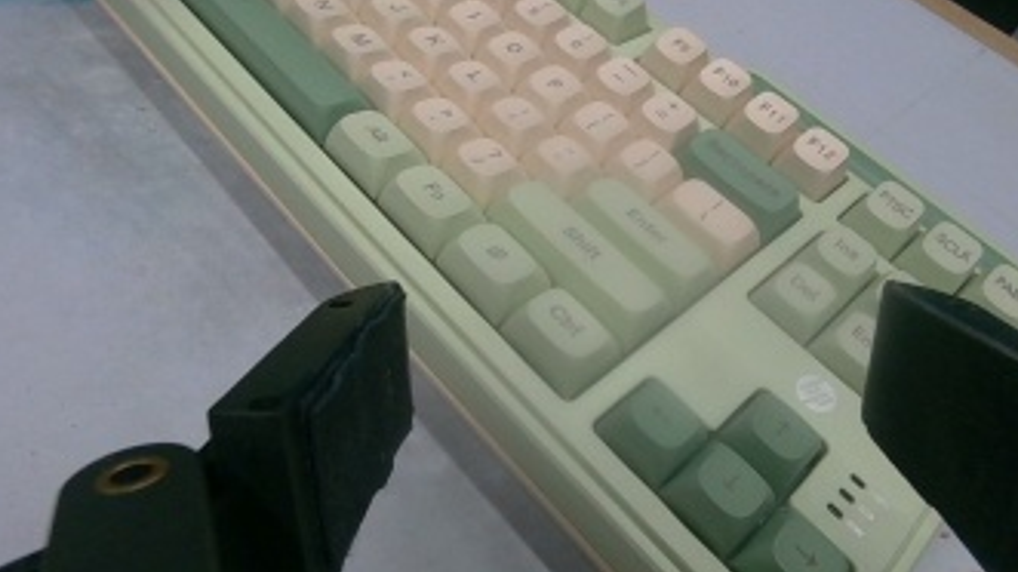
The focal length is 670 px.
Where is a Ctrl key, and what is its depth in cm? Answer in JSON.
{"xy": [552, 330], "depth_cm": 14.5}
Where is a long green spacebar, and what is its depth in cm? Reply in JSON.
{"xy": [296, 72], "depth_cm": 17.6}
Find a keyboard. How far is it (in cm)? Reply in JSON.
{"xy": [635, 229], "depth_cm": 16.8}
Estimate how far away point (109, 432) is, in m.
0.137
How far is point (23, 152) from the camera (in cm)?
17.4
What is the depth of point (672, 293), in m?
0.162
